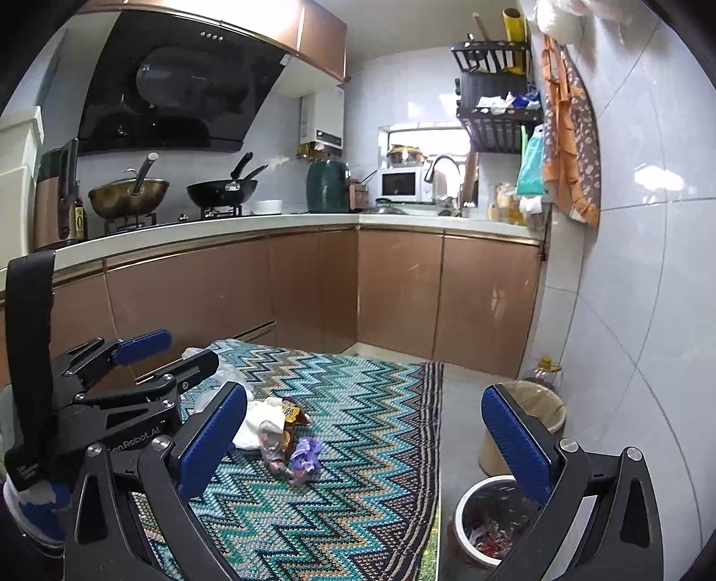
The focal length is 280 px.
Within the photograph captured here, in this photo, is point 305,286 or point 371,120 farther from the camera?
point 371,120

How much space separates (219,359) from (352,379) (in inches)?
13.13

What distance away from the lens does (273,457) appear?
31.5cm

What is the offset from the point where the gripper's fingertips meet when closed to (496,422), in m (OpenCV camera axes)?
(0.050, 0.010, -0.037)

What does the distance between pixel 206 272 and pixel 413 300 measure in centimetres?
93.2

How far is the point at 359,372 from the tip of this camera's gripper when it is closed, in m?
0.465

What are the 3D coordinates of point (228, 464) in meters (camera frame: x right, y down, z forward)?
(-0.199, 0.234, 0.316)

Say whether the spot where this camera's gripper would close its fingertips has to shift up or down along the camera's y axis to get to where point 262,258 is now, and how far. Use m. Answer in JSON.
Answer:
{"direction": "up", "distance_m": 0.191}

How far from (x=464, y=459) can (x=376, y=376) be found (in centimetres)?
58.2

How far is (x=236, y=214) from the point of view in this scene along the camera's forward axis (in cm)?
99.8

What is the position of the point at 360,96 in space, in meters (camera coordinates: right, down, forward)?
(-0.040, -1.570, 1.650)

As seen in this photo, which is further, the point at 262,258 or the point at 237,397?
the point at 262,258

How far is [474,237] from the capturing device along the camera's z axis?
1.098 m

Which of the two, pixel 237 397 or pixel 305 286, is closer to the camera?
pixel 237 397

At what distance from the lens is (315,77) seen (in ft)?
3.713

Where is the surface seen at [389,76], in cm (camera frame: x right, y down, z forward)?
(17.8, -167.2, 151.0)

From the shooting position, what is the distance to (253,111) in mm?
1013

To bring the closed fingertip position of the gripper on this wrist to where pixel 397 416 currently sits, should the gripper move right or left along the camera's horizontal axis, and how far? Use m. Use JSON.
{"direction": "right", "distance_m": 0.053}

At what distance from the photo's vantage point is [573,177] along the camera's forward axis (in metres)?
0.621

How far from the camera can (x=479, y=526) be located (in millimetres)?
481

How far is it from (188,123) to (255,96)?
338mm

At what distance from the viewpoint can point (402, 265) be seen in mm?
1304

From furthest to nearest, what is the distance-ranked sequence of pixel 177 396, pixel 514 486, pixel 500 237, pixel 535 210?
pixel 500 237 > pixel 535 210 > pixel 514 486 > pixel 177 396

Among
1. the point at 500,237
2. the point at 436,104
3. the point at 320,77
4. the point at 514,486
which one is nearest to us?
the point at 514,486

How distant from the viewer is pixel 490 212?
1.440 meters

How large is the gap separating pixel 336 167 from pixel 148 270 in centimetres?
113.9

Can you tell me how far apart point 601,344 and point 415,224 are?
927 mm
